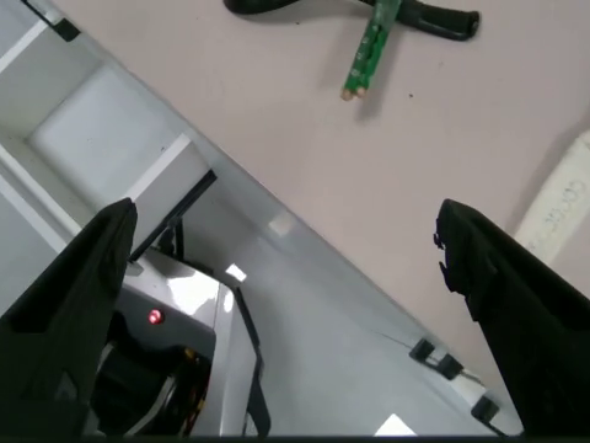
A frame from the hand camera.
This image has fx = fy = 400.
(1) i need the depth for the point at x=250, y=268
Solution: Maybe 1010 mm.
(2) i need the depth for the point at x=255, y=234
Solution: Maybe 1025 mm.
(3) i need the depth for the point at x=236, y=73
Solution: Maybe 269 mm.
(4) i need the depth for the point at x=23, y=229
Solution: Maybe 1075 mm.
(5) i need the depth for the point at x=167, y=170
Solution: Maybe 553 mm.
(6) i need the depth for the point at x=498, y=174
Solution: Maybe 256 mm.
